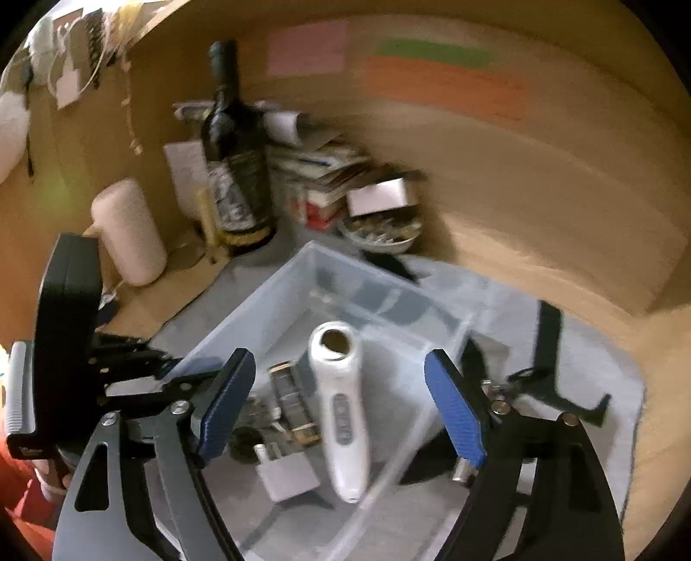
Q1. What's the as-the-crow-flies distance from the spot at (449,142) to the spot at (529,354)? Measure in centimetres.
A1. It comes to 27.4 cm.

Q2. Which lies at a shorter distance from the camera: the spot at (484,165) or the spot at (276,430)?
A2. The spot at (276,430) is the nearer one.

Q3. please estimate depth for the spot at (529,354)
Measure in centimetres.
A3. It's 24.0 cm away.

Q4. Please tell me whether the spot at (449,142) or the spot at (358,447) is farther from the camera.
A4. The spot at (449,142) sits farther back.

